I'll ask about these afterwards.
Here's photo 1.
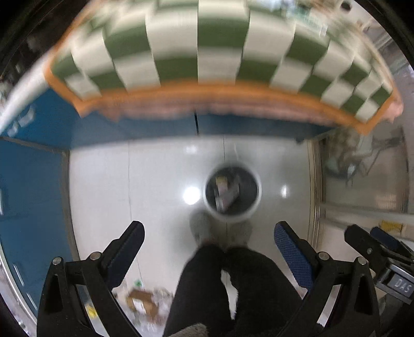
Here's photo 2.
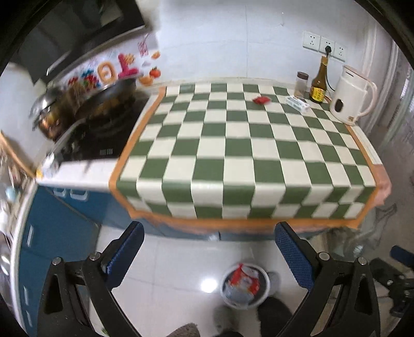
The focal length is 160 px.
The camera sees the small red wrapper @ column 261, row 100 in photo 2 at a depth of 56 cm.
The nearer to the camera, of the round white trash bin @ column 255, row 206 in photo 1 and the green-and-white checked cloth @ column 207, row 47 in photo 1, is the green-and-white checked cloth.
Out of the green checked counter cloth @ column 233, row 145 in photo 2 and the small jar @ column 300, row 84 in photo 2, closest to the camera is the green checked counter cloth.
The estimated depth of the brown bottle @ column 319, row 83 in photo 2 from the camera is 51 cm.
